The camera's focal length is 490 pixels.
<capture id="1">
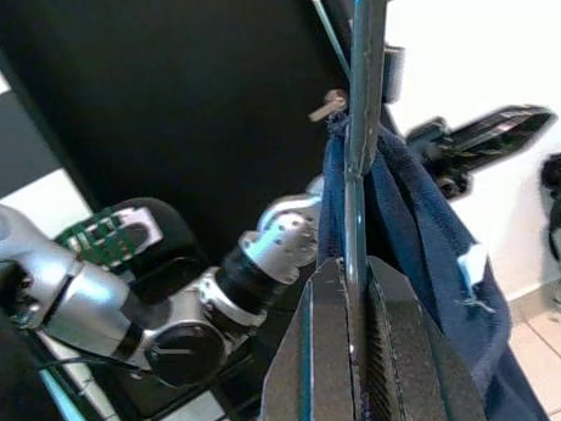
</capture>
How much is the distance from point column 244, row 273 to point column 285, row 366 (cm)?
37.0 cm
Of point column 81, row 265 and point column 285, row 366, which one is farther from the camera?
point column 81, row 265
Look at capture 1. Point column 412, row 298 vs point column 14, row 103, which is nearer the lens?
point column 412, row 298
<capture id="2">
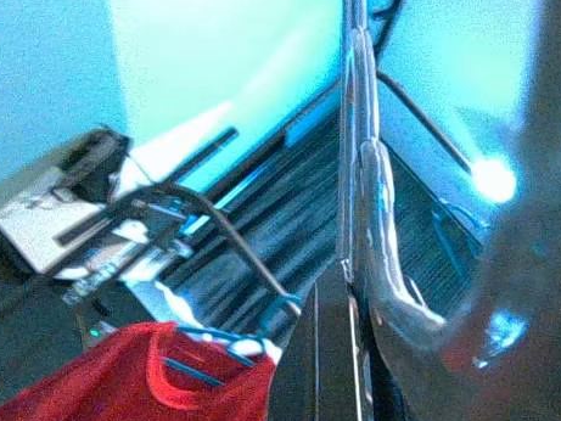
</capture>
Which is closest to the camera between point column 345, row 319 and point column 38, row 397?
point column 345, row 319
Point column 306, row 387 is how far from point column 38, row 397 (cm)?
61.9 cm
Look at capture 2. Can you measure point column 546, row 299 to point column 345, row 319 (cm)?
3.4 cm
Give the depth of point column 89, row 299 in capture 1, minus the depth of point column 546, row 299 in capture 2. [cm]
36.1 cm
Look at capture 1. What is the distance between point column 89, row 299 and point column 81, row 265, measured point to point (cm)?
3.1 cm
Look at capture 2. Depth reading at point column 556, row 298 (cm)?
5.0 cm
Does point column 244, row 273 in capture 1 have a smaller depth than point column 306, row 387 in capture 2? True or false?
false
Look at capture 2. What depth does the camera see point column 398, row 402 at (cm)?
7.0 cm
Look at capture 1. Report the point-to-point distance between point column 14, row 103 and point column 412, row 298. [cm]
118.6 cm
